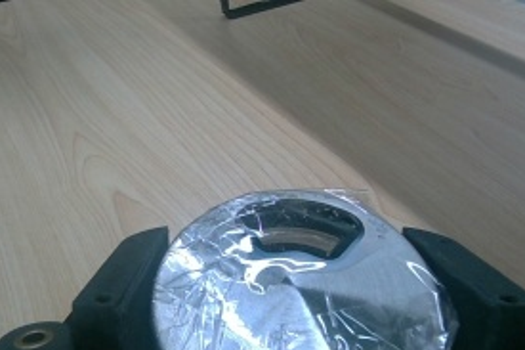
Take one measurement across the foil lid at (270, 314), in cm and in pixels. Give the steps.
Actual span ≈ 5.6 cm
Opposite edges: (153, 309), (454, 322)
Apparent span = √((454 − 153)² + (322 − 309)²) = 301 px
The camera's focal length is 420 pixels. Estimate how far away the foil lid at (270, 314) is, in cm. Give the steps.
Distance = focal length × actual span ÷ apparent span = 420 × 5.6 ÷ 301 = 7.8 cm
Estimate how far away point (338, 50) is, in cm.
42.8
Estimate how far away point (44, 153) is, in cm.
32.9
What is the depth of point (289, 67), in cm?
40.7
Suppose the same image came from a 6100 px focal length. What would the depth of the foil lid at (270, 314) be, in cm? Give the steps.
Distance = focal length × actual span ÷ apparent span = 6100 × 5.6 ÷ 301 = 113.5 cm
